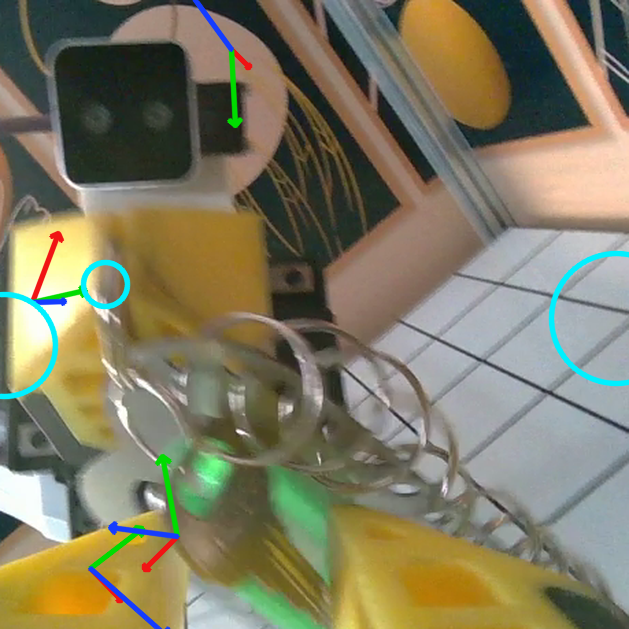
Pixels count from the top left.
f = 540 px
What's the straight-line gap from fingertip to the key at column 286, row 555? 0.008 meters
